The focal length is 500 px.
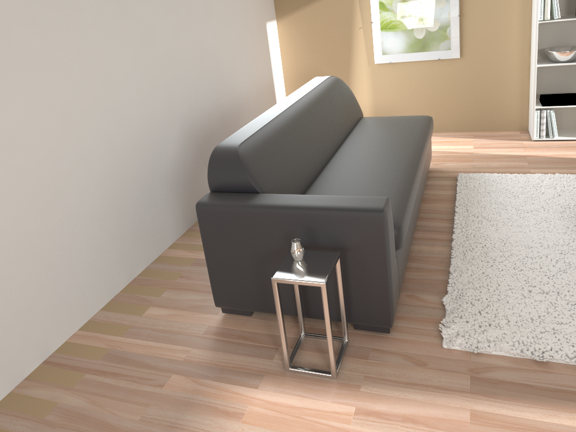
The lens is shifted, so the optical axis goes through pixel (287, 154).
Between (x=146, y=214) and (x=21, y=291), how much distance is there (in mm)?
967

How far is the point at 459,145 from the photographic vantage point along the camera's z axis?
4595 millimetres

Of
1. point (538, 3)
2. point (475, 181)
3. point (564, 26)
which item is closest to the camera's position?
point (475, 181)

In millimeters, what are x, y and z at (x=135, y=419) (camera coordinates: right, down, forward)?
(-612, 1067, 1993)

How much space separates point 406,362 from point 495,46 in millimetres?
3444

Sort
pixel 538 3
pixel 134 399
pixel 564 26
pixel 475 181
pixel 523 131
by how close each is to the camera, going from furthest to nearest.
1. pixel 523 131
2. pixel 564 26
3. pixel 538 3
4. pixel 475 181
5. pixel 134 399

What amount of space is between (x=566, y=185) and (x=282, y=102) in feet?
6.76

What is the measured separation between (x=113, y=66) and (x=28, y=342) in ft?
4.96

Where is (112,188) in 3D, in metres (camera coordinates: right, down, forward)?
(-1.02, 0.19, 2.87)

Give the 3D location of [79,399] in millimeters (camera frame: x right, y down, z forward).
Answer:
(-900, 1055, 2138)

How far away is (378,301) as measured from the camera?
2.19 metres

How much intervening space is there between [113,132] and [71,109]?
13.3 inches

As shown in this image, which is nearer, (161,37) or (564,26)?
(161,37)

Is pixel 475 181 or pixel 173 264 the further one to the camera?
pixel 475 181

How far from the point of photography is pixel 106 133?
2819 mm

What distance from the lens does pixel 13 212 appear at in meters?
2.26

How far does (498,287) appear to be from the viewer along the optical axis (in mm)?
2461

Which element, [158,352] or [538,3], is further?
[538,3]

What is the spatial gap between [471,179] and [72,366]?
2907 mm

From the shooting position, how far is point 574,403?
1.81m

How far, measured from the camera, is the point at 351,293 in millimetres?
2226

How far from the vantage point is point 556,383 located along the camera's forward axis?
6.26ft

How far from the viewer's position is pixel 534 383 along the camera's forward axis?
192 cm
